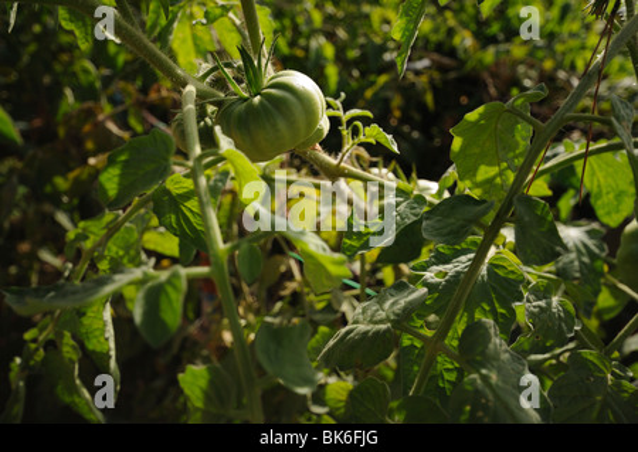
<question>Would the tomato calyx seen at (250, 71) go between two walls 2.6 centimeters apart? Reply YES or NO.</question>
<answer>NO.</answer>
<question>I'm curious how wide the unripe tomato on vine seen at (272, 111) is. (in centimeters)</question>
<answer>7.8</answer>
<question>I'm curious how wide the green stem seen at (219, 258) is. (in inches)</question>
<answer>0.4</answer>
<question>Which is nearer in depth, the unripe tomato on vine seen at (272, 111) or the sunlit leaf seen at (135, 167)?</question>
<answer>sunlit leaf</answer>
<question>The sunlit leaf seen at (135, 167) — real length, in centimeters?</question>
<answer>5.7</answer>
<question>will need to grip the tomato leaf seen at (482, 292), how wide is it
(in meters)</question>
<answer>0.069</answer>
